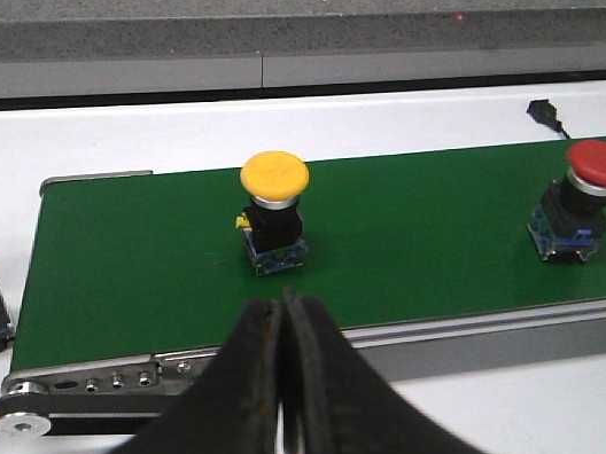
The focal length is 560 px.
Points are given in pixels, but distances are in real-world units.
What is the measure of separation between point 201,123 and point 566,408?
1.305 feet

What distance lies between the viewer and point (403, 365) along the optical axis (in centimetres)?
37.7

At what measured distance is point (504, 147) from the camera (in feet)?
1.495

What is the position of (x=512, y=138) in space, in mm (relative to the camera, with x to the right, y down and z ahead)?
(211, -90, 579)

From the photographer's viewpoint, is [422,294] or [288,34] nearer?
[422,294]

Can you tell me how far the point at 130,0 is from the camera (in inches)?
20.74

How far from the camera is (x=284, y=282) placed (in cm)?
35.3

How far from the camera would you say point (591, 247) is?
36.5 centimetres

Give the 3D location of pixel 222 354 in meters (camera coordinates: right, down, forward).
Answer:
(-0.013, 0.020, 0.090)

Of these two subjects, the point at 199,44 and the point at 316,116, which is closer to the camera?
the point at 199,44

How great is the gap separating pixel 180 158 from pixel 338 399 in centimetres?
47.4

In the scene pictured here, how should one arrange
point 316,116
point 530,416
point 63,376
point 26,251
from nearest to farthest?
point 63,376
point 530,416
point 26,251
point 316,116

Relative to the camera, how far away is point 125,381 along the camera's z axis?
0.312 m

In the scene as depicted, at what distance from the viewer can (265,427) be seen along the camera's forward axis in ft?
0.235

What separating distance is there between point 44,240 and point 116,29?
9.57 inches

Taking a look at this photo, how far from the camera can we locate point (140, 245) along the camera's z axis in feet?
1.198

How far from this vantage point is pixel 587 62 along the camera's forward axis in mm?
649

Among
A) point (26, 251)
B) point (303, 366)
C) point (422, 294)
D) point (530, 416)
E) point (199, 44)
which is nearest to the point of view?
point (303, 366)

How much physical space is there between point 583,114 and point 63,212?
531mm

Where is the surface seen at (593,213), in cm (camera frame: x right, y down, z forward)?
(17.5, -0.8, 35.0)

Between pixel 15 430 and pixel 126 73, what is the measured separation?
0.371 m

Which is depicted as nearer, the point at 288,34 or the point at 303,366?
the point at 303,366

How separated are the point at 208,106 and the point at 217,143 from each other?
63 mm
